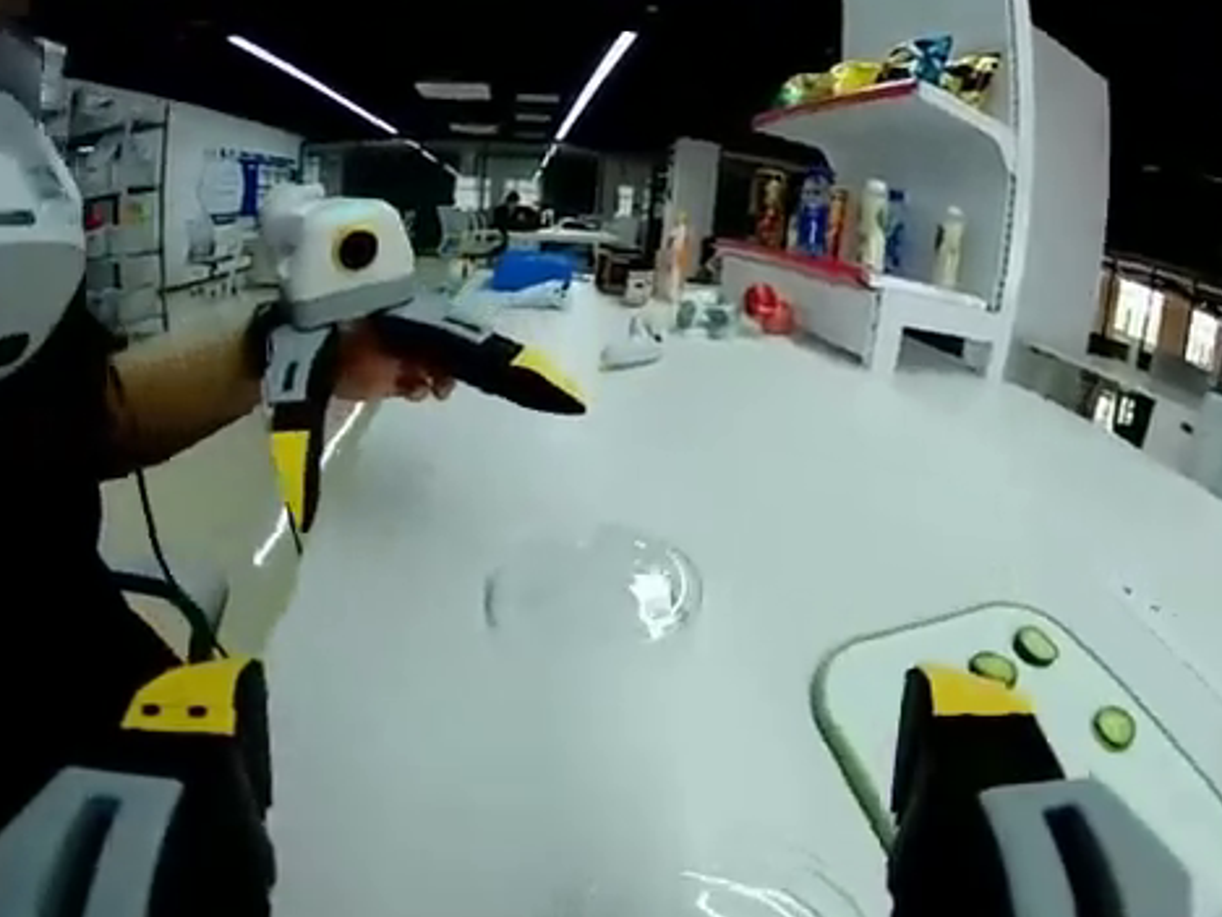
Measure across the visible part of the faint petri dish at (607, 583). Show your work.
Actual size ≈ 12.1 cm
Edge pixels: (486, 585), (701, 585)
Size in the image = 701 - 486 = 215 px
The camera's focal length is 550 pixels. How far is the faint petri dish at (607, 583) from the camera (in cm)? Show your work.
Distance from the camera = focal length * actual size / size in the image = 550 * 12.1 / 215 = 31.0 cm
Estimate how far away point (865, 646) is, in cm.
24.0
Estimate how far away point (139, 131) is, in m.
3.069
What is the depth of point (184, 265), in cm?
454.3
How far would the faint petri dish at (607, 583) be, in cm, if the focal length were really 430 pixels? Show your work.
Distance from the camera = focal length * actual size / size in the image = 430 * 12.1 / 215 = 24.2 cm
